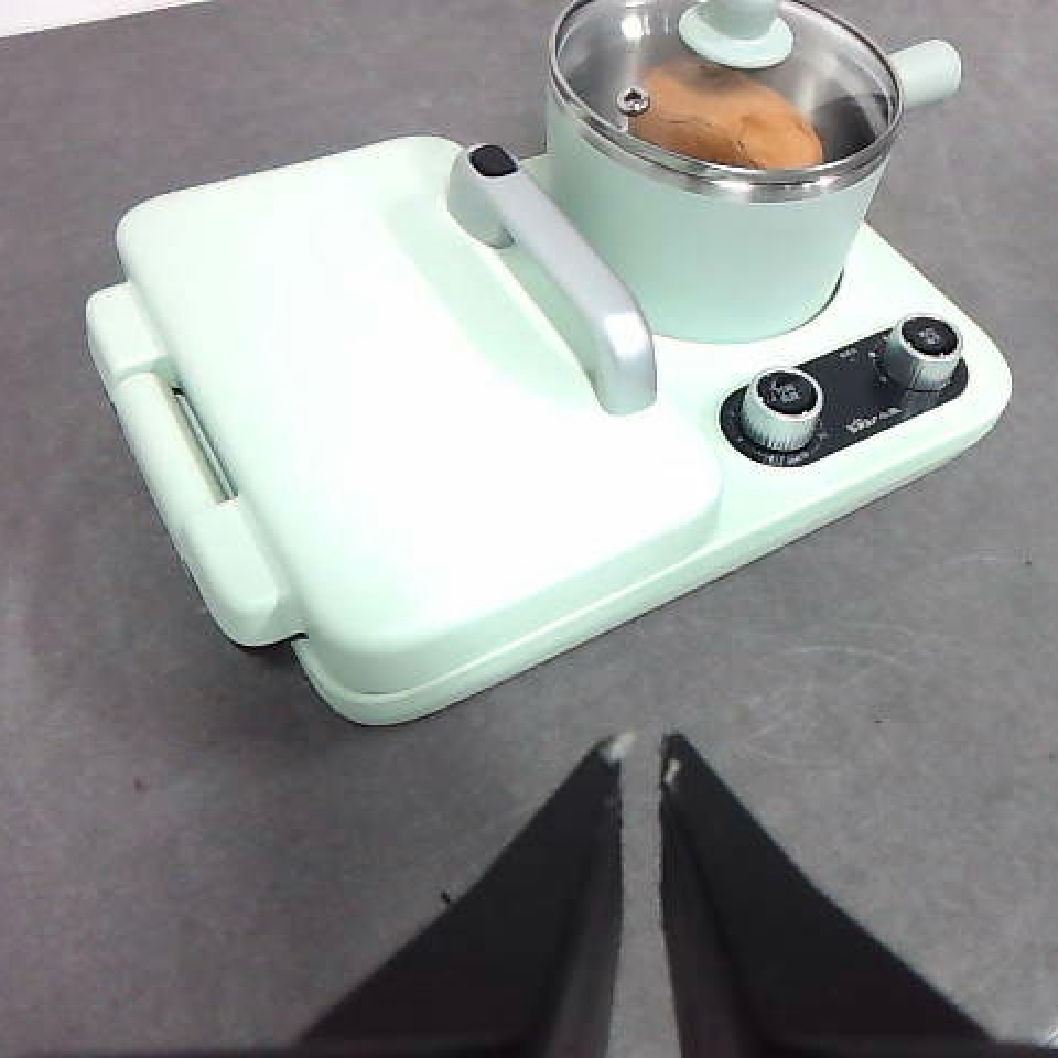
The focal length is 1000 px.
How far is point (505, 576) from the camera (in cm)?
34.5
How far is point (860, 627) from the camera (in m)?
0.45
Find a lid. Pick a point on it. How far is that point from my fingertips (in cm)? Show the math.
Where the fingertips would meet: at (650, 770), depth ≈ 12.3 cm
Lid: at (761, 100), depth ≈ 43.2 cm
Forward = object depth − fingertip depth = 43.2 − 12.3 = 30.9 cm
Right of the fingertips ≈ 5.0 cm
Down from the fingertips ≈ -21.4 cm
Distance = √(forward² + right² + down²) = √(30.9² + 5.0² + (-21.4)²) = 37.9 cm
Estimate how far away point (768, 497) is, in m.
0.42
